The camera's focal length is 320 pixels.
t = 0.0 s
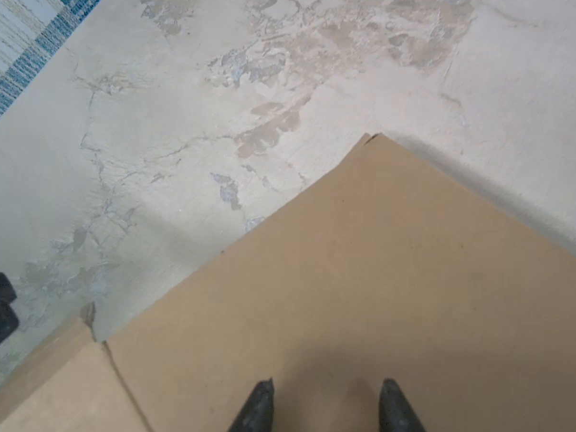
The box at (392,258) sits 127 mm from the camera.
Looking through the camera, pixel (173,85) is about 328 mm away.
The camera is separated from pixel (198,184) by 273 mm.
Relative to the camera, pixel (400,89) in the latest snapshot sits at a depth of 237 mm.
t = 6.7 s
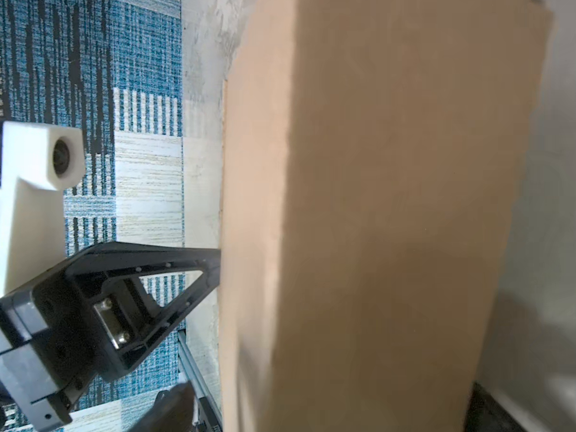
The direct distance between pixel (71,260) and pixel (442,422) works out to 200 mm.
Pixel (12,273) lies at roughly 185 mm from the camera.
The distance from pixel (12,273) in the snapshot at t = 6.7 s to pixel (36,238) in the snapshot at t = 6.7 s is 20 mm.
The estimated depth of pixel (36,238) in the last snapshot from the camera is 195 mm.
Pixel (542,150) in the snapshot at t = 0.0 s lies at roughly 186 mm from the camera.
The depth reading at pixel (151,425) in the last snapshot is 79 mm.
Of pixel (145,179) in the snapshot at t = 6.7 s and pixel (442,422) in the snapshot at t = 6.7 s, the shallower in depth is pixel (442,422) in the snapshot at t = 6.7 s.
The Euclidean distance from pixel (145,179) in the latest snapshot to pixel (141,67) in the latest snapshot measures 191 mm.
